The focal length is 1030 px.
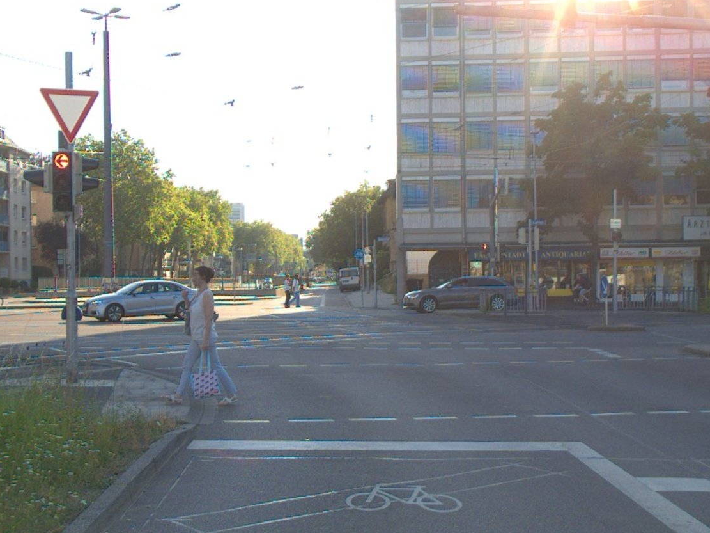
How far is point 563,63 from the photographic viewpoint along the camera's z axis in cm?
5784

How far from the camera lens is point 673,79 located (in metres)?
57.5

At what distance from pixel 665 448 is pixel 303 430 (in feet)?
11.3

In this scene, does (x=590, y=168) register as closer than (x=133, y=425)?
No

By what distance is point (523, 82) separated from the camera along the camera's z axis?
58029 mm

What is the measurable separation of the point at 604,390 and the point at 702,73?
4752 centimetres

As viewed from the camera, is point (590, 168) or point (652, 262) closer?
point (590, 168)

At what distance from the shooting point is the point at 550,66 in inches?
2279

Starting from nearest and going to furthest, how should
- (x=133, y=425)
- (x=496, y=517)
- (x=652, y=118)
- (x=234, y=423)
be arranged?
(x=496, y=517) < (x=133, y=425) < (x=234, y=423) < (x=652, y=118)

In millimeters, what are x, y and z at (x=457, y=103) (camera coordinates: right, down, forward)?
(5750, -8753, 58275)

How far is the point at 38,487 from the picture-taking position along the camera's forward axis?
6300mm

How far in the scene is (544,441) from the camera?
9.64m

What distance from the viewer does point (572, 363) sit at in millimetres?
17874

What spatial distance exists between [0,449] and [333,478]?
244 centimetres

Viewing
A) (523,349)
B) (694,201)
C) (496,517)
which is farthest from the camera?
(694,201)

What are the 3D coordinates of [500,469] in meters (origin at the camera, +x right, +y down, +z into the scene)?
(1.16, 1.54, 8.20)

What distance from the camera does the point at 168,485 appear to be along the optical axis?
7453mm

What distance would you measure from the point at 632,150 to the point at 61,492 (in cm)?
4737

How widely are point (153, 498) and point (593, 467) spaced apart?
11.6ft

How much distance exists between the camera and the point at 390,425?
35.4ft

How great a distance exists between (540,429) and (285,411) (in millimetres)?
2893

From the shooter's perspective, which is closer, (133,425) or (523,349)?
(133,425)

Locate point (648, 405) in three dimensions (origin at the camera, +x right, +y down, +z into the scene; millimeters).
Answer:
(3510, 1581, 12346)
